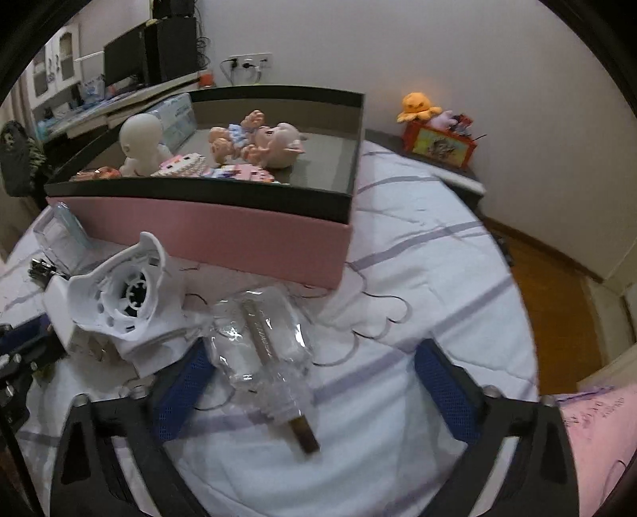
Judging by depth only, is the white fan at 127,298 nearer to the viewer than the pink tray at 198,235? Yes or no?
Yes.

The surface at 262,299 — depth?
119 millimeters.

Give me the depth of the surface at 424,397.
91 millimeters.

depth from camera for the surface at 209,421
81 millimeters.

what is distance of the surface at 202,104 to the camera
245 millimeters.

